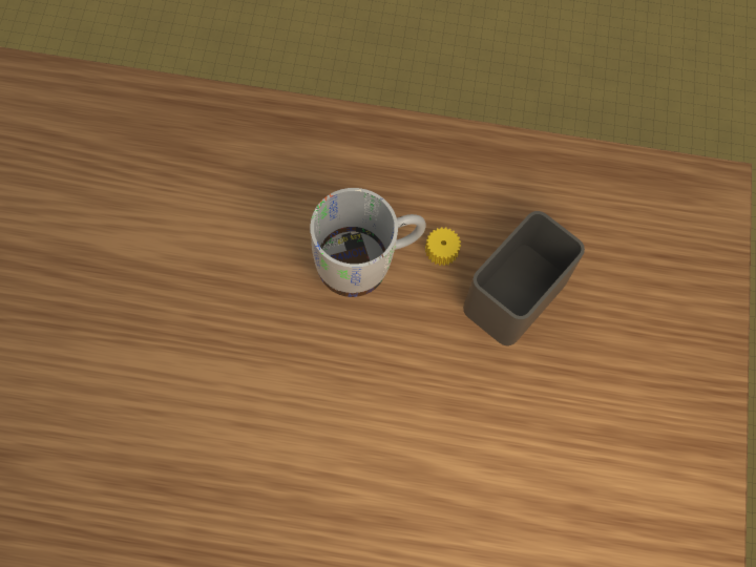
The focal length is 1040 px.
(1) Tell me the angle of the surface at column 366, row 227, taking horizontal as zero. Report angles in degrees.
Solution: 84 deg
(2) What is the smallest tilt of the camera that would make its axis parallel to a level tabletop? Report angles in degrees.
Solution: 68 deg
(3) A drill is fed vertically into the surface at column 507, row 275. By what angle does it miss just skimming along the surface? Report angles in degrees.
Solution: 90 deg
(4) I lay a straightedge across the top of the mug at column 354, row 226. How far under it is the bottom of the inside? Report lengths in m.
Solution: 0.09 m
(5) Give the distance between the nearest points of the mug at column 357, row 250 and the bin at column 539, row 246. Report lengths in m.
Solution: 0.07 m
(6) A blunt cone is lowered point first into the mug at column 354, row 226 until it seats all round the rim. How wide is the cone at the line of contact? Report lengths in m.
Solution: 0.08 m
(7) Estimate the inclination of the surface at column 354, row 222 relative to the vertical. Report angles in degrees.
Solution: 5 deg
